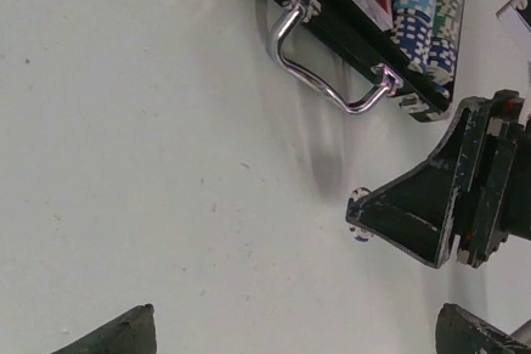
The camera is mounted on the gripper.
Q: What is the fingertip distance to the case handle?
A: roughly 24.4 centimeters
